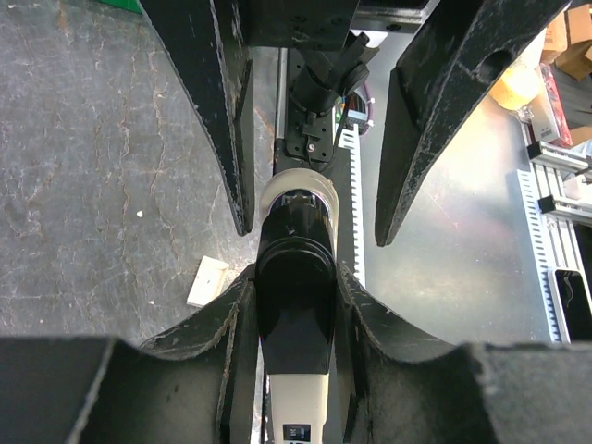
Depth order question: does the spot at pixel (248, 279) come after the spot at pixel (356, 165) going away from the camera? Return JSON.

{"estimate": false}

Depth to the spot at pixel (326, 78), please. (in m) Return JSON.

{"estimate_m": 0.431}

nearer the camera? the spot at pixel (437, 264) or the spot at pixel (392, 185)
Return JSON.

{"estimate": "spot at pixel (392, 185)"}

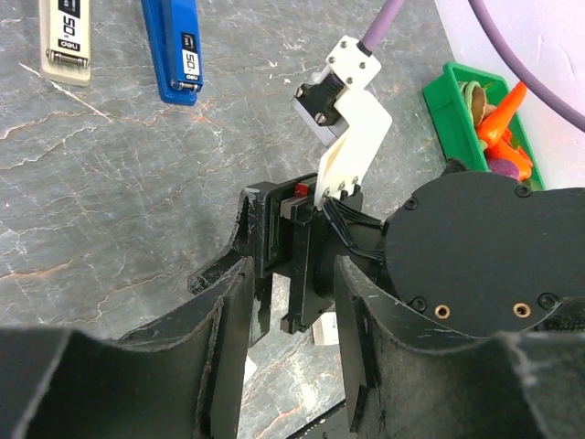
Depth order question: does the spot at pixel (260, 125) come after the spot at pixel (504, 156) going away from the camera? Return JSON.

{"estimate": false}

Depth to the spot at pixel (115, 261), please. (in m) Return JSON.

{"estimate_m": 0.261}

nearer the camera? the spot at pixel (239, 28) or the spot at pixel (511, 295)
Return JSON.

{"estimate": "spot at pixel (511, 295)"}

